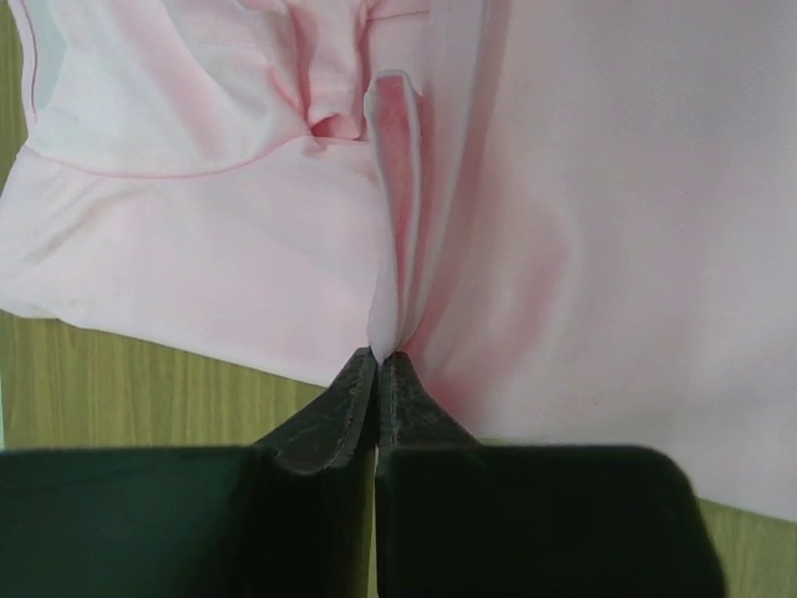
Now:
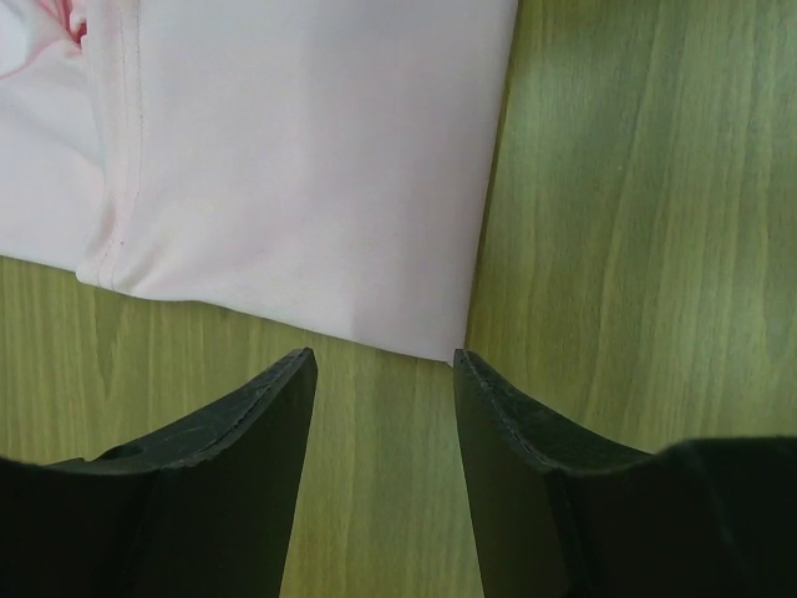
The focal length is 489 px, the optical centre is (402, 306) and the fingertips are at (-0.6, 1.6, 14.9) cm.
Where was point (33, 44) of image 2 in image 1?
[269, 138]
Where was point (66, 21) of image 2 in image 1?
[305, 116]
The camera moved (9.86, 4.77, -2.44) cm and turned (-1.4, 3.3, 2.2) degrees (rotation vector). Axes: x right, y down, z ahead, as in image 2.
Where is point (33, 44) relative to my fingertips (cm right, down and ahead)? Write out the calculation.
Same point in image 1: (269, 138)
Lens distortion: small
Without the rotation = (269, 138) rotated by (1.4, -3.3, -2.2) degrees = (230, 127)
Shift in x = 230 − 33 = 197 px
Pixels from centre = 230 − 402 = -172 px
Depth = (focal length × move right − pixels from centre × move ahead) ÷ shift = (489 × 9.86 − (-172) × (-2.44)) ÷ 197 = (4821.54 − 419.68) ÷ 197 = 4401.86 ÷ 197 = 22.3 cm
Right of the camera ≈ -17.0 cm
Down from the camera ≈ -12.1 cm
From the fingertips = (right, down, depth) − fingertips = (-17.0, -12.1, 22.3) − (-0.6, 1.6, 14.9) = (-16.4, -13.7, 7.4) cm
Between the fingers? no
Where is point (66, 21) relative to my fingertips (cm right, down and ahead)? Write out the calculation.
Same point in image 1: (305, 116)
Lens distortion: small
Without the rotation = (305, 116) rotated by (1.4, -3.3, -2.2) degrees = (267, 104)
Shift in x = 267 − 66 = 201 px
Pixels from centre = 267 − 402 = -135 px
Depth = (focal length × move right − pixels from centre × move ahead) ÷ shift = (489 × 9.86 − (-135) × (-2.44)) ÷ 201 = (4821.54 − 329.4) ÷ 201 = 4492.14 ÷ 201 = 22.3 cm
Right of the camera ≈ -15.5 cm
Down from the camera ≈ -13.1 cm
From the fingertips = (right, down, depth) − fingertips = (-15.5, -13.1, 22.3) − (-0.6, 1.6, 14.9) = (-14.9, -14.7, 7.4) cm
Between the fingers? no
